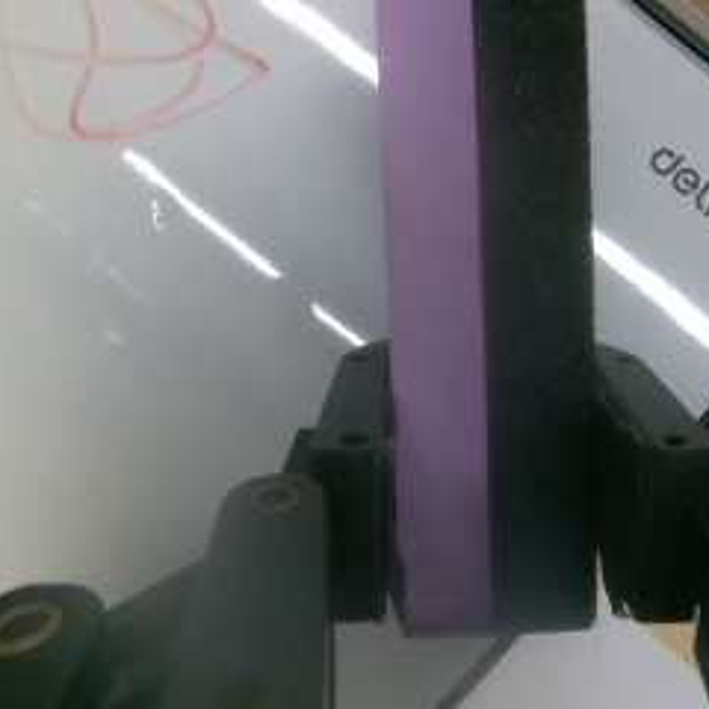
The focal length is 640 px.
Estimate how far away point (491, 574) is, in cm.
8.4
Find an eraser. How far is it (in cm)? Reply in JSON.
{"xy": [483, 296], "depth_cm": 8.2}
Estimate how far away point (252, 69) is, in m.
0.14
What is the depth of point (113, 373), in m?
0.14
